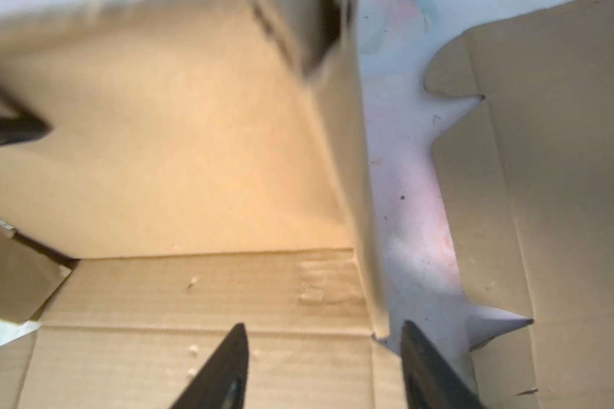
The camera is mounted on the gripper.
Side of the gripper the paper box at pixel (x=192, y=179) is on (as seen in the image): left
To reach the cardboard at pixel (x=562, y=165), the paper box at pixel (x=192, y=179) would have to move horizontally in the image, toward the right.
